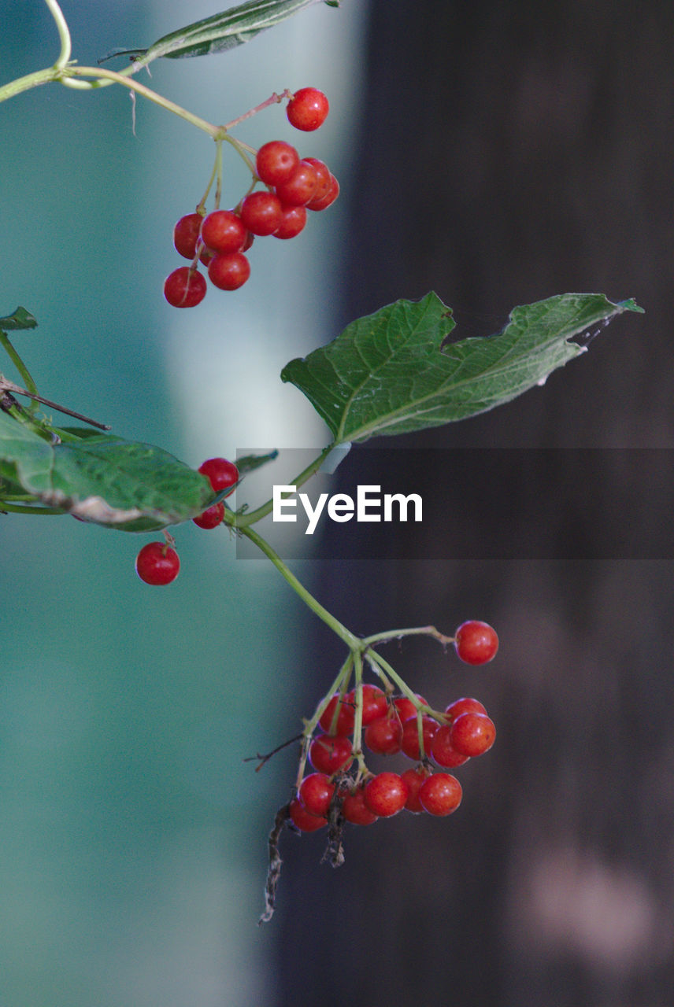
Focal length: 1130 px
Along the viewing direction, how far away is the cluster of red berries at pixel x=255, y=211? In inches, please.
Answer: About 8.6 inches from the camera.
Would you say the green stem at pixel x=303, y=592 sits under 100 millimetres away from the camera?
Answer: Nope
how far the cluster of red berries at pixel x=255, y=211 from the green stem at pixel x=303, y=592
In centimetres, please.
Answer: I'd say 7.4 centimetres.
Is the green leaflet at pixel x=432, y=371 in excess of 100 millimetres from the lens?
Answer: Yep
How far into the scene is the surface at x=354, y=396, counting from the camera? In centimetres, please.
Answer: About 24.0 centimetres from the camera.
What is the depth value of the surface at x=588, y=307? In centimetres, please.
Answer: Roughly 20.9 centimetres from the viewpoint.
